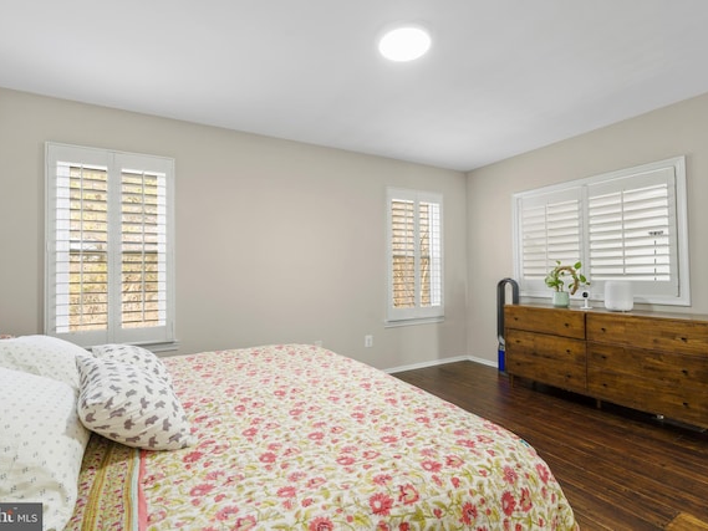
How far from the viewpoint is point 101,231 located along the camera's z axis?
2.93 m

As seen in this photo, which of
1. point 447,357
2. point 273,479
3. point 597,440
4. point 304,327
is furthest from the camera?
point 447,357

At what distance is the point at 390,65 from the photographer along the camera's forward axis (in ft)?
8.03

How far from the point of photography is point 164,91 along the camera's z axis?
2774 mm

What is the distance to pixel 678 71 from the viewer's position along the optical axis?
254 centimetres

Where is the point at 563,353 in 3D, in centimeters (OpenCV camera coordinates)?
(192, 81, 341)

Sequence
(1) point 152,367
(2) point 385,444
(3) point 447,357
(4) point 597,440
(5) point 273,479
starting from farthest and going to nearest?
(3) point 447,357 > (4) point 597,440 > (1) point 152,367 > (2) point 385,444 > (5) point 273,479

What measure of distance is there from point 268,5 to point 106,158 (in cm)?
194

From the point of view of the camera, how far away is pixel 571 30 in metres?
2.10

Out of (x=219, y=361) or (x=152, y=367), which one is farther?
(x=219, y=361)

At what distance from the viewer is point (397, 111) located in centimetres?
316

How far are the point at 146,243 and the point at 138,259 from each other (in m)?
0.15

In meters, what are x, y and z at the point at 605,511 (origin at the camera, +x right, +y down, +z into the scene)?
(1.25, 1.23, 1.85)

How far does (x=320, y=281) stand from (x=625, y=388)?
2832mm

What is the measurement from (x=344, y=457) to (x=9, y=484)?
827mm

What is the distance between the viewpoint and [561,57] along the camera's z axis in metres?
2.36

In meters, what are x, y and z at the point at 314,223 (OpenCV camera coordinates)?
(-0.42, -0.45, 3.94)

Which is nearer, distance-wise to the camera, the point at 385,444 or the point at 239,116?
the point at 385,444

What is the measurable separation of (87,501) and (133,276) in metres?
2.41

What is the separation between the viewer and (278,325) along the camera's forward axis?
3722mm

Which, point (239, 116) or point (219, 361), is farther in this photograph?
point (239, 116)

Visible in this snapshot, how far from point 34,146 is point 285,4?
2.27 metres

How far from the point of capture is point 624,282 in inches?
125
